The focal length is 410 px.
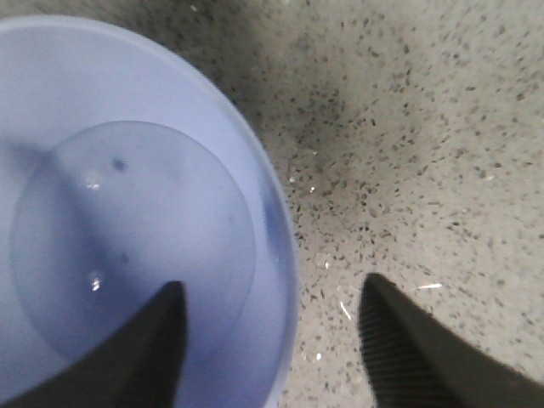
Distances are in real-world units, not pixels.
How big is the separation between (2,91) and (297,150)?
0.373 feet

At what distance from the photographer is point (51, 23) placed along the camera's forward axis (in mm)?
127

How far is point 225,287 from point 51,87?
4.03 inches

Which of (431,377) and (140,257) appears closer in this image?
(431,377)

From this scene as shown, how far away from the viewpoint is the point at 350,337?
0.178 meters

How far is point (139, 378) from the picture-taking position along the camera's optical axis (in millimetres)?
75

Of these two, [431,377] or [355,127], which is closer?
[431,377]

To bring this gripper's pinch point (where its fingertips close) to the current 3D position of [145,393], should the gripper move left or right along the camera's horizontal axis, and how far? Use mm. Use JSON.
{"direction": "left", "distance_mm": 25}

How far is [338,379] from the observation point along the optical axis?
17.8 cm

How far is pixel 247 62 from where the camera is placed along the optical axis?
18.2 cm

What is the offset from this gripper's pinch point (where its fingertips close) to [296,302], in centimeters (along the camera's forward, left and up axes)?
(0.4, -0.5, 0.1)

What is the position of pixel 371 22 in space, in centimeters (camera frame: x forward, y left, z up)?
(17.7, -4.0, 7.3)

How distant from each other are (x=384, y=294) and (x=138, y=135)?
0.124m

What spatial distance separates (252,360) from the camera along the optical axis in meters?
0.144

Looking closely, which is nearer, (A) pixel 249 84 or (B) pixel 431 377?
(B) pixel 431 377

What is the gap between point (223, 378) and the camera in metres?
0.157

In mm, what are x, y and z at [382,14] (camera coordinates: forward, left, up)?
(176, -45, 76)

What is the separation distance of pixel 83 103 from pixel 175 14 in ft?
0.186

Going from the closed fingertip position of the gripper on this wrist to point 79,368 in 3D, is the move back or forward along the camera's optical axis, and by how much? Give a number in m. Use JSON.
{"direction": "back", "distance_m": 0.044}

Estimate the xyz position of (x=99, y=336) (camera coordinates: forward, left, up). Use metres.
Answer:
(0.177, 0.075, -0.060)

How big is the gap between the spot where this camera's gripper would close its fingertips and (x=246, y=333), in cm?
5.1

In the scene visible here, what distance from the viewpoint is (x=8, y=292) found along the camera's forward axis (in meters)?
0.176

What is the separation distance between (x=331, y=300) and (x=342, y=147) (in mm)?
66

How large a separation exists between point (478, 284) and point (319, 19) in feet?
0.423

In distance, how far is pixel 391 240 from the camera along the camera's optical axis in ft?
0.575
